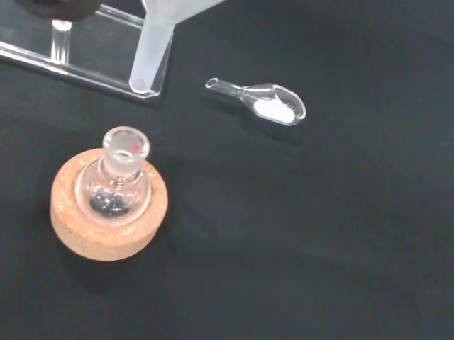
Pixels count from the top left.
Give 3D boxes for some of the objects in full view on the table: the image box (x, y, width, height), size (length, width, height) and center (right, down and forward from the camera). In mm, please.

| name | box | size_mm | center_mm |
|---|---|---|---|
| glass weighing funnel | [205, 78, 101, 48] | [105, 27, 24] | [32, -71, 437] |

